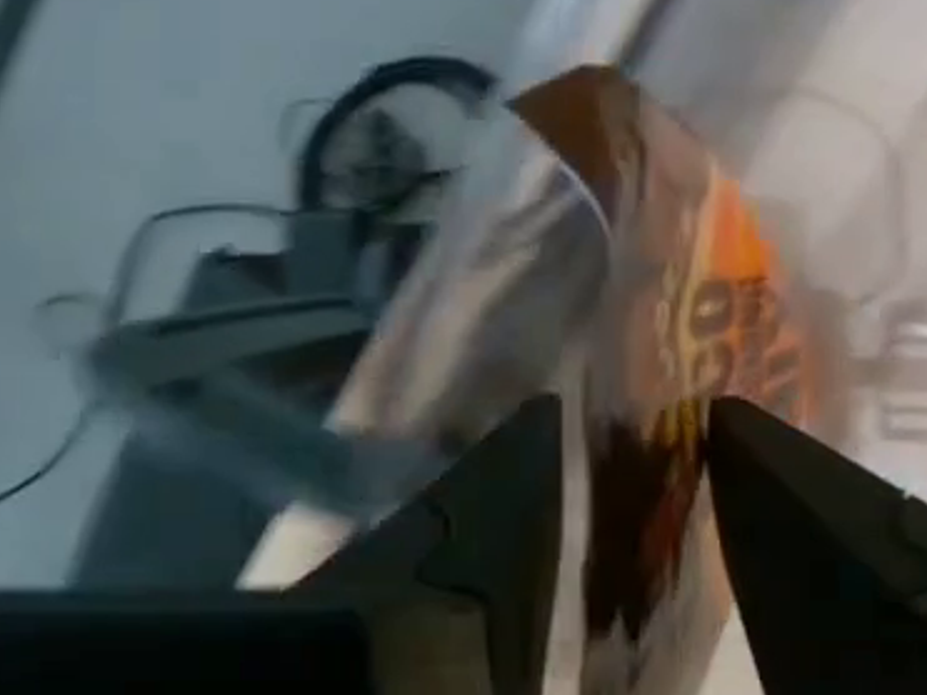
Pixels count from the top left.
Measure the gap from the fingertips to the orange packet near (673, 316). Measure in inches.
1.1
